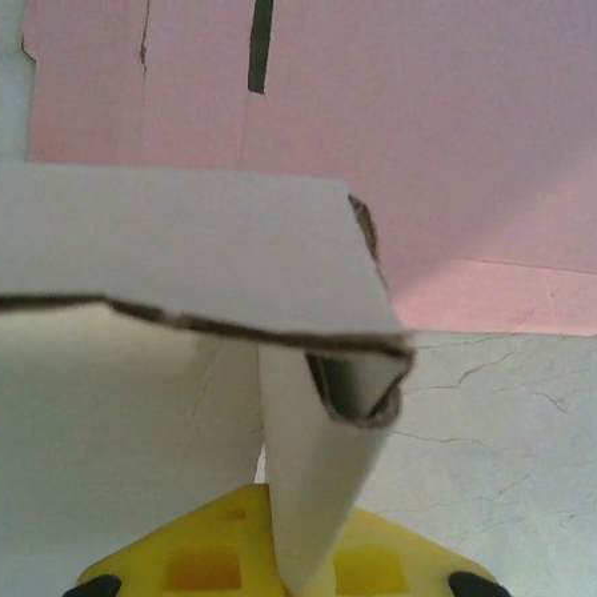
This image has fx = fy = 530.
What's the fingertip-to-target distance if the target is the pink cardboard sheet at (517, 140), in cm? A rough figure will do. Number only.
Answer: 18
